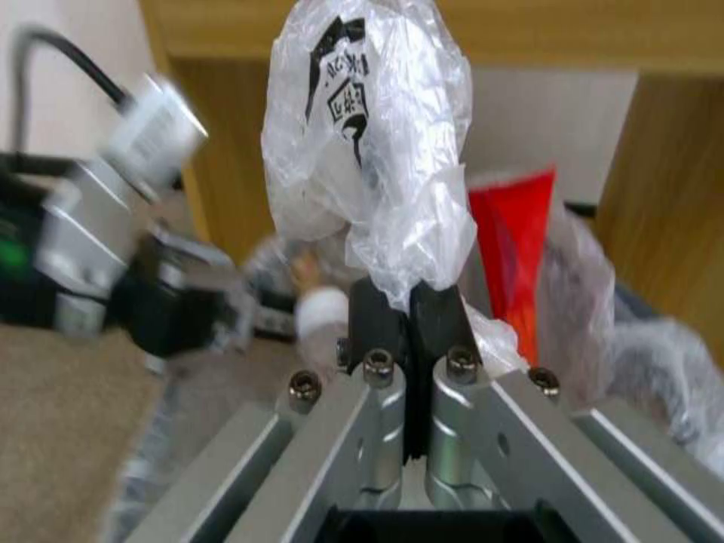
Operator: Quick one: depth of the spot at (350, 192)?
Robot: 0.135 m
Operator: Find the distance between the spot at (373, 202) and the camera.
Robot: 0.133 m
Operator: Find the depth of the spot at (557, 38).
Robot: 0.242 m
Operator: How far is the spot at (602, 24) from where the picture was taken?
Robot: 0.234 m
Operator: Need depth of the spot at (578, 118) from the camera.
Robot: 0.738 m
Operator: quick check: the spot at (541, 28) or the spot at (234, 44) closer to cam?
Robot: the spot at (541, 28)
